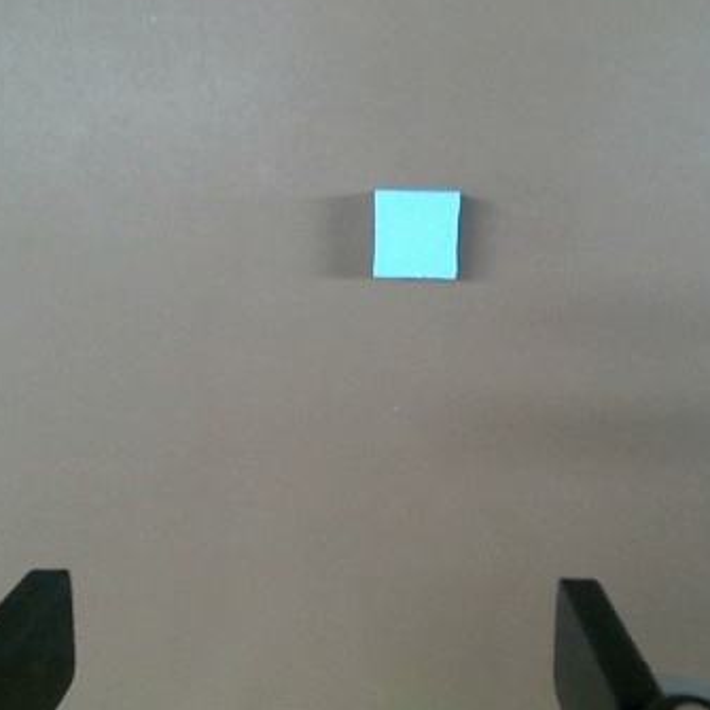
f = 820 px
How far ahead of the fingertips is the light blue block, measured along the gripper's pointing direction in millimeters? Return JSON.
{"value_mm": 427}
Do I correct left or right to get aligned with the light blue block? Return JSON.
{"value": "right"}
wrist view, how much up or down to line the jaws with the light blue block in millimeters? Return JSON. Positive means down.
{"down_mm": -92}
